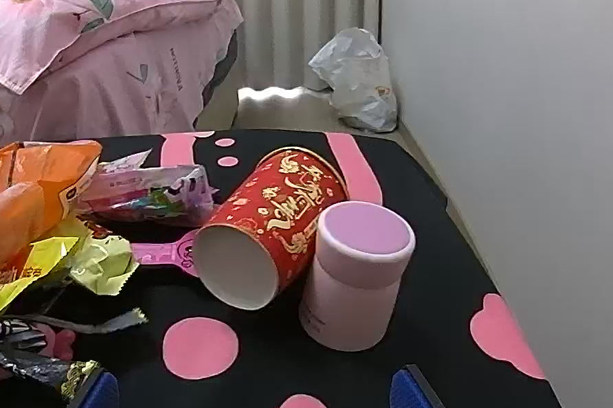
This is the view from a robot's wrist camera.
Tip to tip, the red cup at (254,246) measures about 10.2 cm.
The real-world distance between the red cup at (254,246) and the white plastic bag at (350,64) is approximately 165.1 cm.
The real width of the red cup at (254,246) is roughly 5.2 cm.
